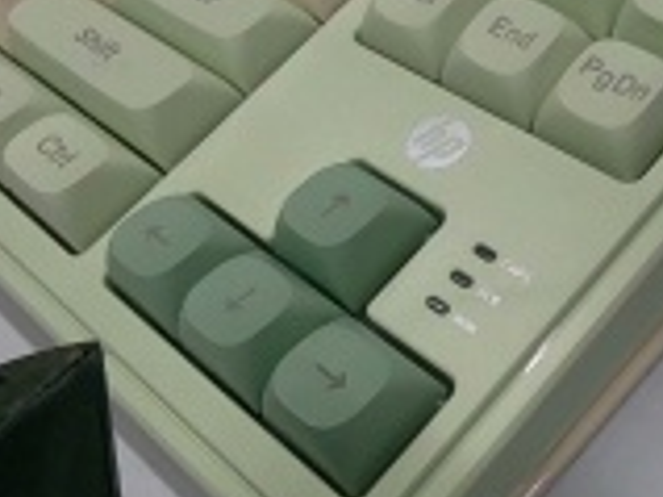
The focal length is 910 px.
Seen from the camera, the spot at <193, 457> lies at a depth of 12.2 centimeters.
Seen from the camera, the spot at <456, 273> lies at a depth of 12.3 centimeters.
Seen from the camera, the spot at <423, 10> lies at a depth of 14.4 centimeters.
Seen from the camera, the spot at <469, 206> lies at a depth of 12.8 centimeters.
Seen from the camera, the spot at <193, 373> lies at a depth of 12.7 centimeters.
Seen from the camera, the spot at <164, 444> lies at a depth of 12.6 centimeters.
